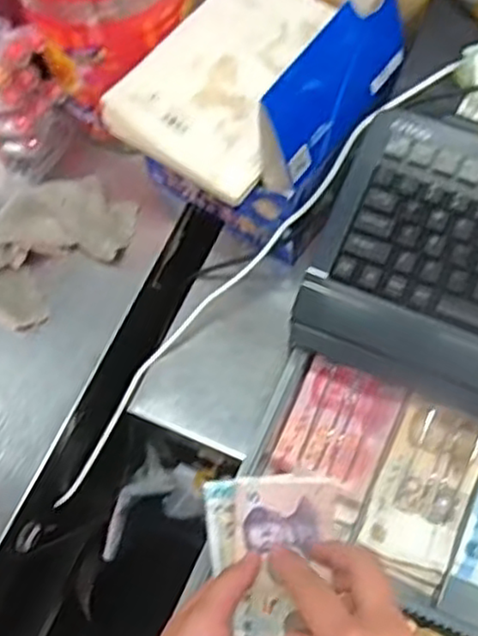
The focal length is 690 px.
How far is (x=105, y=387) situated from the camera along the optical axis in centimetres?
62.4

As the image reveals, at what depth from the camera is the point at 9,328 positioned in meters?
0.635

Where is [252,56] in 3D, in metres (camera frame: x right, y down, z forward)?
(0.013, -0.214, 0.598)

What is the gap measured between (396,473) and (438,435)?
0.043 metres

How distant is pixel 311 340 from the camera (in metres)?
0.515

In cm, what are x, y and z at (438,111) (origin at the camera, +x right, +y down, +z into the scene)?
(15.6, -15.6, 54.5)

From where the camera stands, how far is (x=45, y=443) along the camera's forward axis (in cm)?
58.5

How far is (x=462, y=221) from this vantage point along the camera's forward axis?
1.615 feet

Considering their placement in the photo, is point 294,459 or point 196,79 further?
point 196,79

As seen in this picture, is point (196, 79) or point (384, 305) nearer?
point (384, 305)

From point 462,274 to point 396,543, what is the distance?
201 millimetres

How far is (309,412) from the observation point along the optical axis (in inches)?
21.11

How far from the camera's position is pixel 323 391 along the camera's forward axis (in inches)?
21.09

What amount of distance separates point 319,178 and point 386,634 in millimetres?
368

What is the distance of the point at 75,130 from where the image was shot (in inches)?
29.14

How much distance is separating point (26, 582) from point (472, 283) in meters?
0.544

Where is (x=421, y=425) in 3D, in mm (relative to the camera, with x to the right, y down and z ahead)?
(138, 83, 505)

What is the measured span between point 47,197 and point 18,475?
25.1 centimetres

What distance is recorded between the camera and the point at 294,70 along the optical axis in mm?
503

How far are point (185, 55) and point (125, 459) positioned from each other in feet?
1.398
